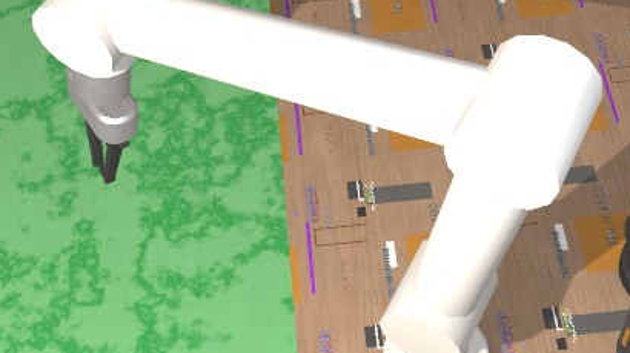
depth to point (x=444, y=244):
111cm.
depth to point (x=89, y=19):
115cm.
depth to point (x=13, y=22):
279cm.
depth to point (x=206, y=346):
222cm.
